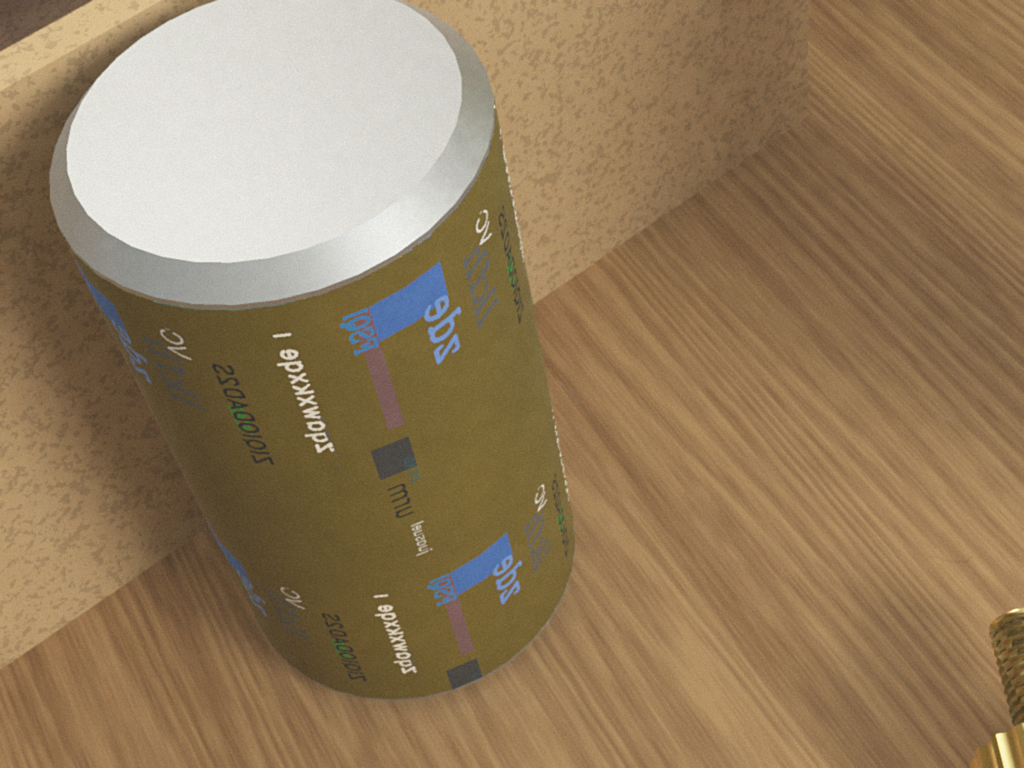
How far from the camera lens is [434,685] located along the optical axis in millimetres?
302

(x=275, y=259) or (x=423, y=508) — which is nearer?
(x=275, y=259)

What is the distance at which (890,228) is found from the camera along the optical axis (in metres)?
0.368

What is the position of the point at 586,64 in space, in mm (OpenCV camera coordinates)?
(15, -65, 331)

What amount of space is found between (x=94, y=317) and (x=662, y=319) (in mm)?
129

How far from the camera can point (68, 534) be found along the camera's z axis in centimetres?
31.6

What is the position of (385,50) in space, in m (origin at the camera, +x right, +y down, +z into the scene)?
(-0.019, -0.049, 0.239)

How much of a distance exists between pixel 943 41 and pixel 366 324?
0.232 m

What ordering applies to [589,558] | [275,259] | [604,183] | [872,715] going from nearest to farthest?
[275,259], [872,715], [589,558], [604,183]

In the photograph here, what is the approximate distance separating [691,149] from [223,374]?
0.562 feet

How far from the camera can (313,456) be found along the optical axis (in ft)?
0.800

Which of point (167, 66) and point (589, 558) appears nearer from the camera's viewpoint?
point (167, 66)

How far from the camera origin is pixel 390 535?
0.263 m

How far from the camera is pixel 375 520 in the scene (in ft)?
0.848

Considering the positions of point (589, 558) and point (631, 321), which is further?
point (631, 321)

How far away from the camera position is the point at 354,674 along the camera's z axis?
299mm

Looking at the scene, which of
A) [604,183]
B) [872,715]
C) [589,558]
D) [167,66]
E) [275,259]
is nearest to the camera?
[275,259]

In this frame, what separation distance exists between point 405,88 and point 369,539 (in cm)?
7.4

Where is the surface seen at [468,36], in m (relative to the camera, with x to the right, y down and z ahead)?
(-0.008, -0.065, 0.305)

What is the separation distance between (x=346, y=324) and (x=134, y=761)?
12.8 cm

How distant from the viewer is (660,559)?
1.055 ft

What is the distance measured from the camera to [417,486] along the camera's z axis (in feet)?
0.838

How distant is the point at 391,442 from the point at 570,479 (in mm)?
97
